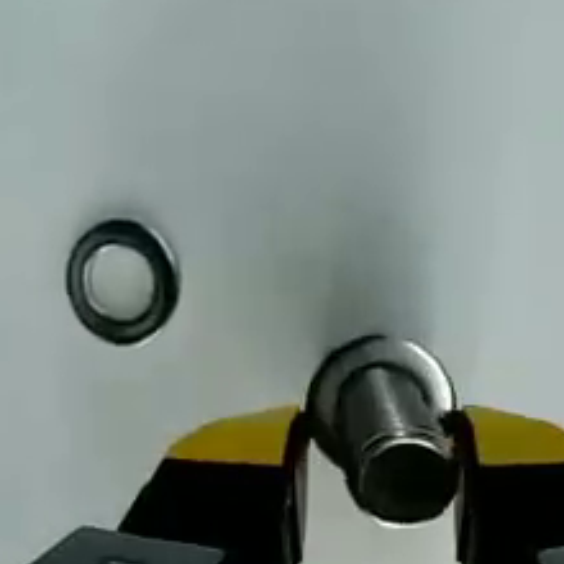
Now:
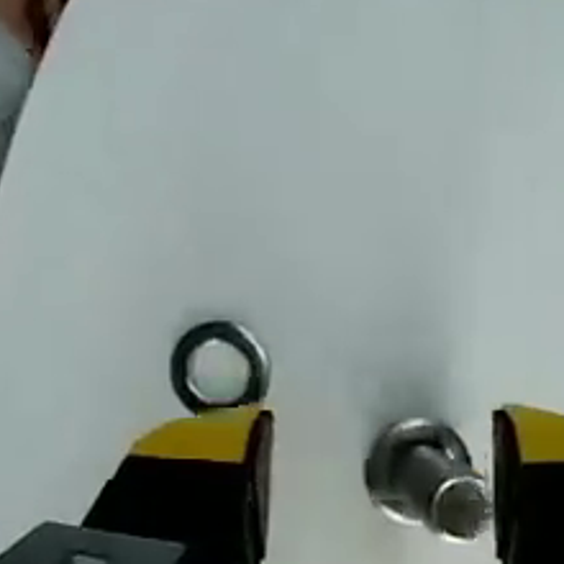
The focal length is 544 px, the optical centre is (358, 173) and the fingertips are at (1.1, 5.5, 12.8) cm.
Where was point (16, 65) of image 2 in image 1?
out of view
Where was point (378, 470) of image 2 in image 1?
[321, 413]
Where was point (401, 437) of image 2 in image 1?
[346, 369]
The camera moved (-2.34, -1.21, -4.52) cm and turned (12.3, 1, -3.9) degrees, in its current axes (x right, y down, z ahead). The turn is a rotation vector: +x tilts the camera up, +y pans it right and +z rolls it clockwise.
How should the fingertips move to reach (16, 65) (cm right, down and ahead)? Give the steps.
Same point in image 1: out of view, so can't triangulate
Depth ≈ 20.9 cm
Right of the camera ≈ -15.6 cm
Down from the camera ≈ -4.9 cm
From the fingertips = (right, down, depth) − fingertips = (-15.6, -4.9, 20.9) − (1.1, 5.5, 12.8) = (-16.7, -10.4, 8.1) cm
Between the fingers? no
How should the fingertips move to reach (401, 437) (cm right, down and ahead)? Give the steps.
Same point in image 1: (346, 369)
Lens distortion: noticeable, but triangulation still works here
Corrected for the turn = (346, 369) rotated by (-12.3, -1, 3.9) degrees = (316, 513)
Parallax in x = 316 − 401 = -85 px
Pixels from centre = 316 − 358 = -42 px
Depth = (focal length × move right − pixels from centre × move ahead) ÷ parallax = (544 × (-2.34) − (-42) × (-4.52)) ÷ (-85) = (-1272.96 − 189.84) ÷ (-85) = -1462.8 ÷ (-85) = 17.2 cm
Right of the camera ≈ 1.5 cm
Down from the camera ≈ 9.1 cm
From the fingertips = (right, down, depth) − fingertips = (1.5, 9.1, 17.2) − (1.1, 5.5, 12.8) = (0.4, 3.6, 4.4) cm
Between the fingers? no
